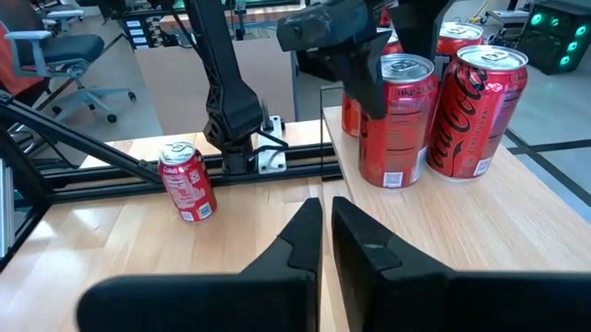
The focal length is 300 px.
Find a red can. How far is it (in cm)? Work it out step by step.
Location: (181, 165)
Edge pixels: (166, 188), (208, 175)
Span in pixels = sqrt((208 - 166)^2 + (188 - 175)^2) = 44 px
Actual span: about 6.1 cm
Depth = focal length * actual span / span in pixels = 300 * 6.1 / 44 = 41.6 cm
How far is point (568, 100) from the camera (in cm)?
226.0
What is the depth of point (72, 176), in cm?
55.9
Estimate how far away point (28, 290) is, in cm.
41.1
